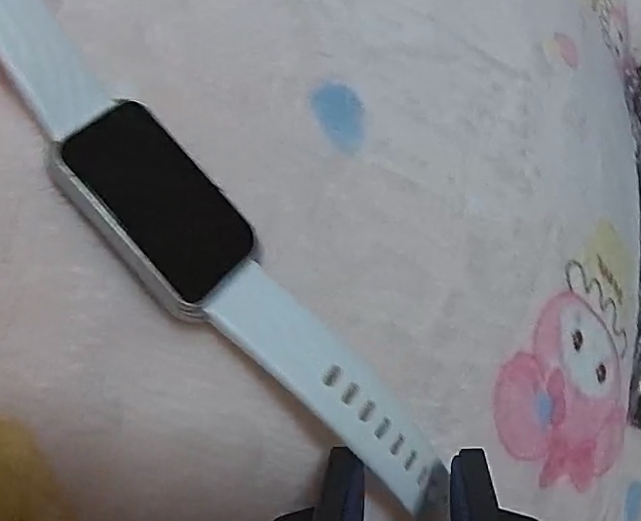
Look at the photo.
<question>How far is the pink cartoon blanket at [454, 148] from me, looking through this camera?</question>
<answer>Roughly 17 centimetres from the viewpoint.</answer>
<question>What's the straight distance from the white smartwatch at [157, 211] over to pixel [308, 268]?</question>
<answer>That's roughly 4 centimetres.</answer>
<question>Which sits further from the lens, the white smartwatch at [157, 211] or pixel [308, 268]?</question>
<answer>Probably pixel [308, 268].</answer>
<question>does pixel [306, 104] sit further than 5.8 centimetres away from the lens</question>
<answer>Yes</answer>
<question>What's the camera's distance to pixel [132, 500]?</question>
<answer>10 centimetres, roughly.</answer>
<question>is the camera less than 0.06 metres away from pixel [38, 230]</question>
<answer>No</answer>
